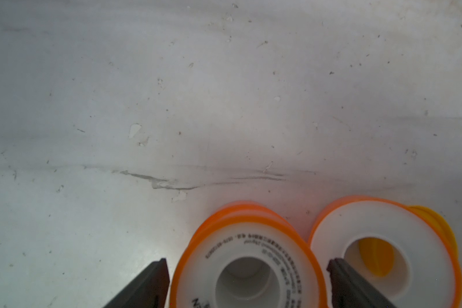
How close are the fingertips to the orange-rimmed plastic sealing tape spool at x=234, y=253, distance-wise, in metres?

About 0.011 metres

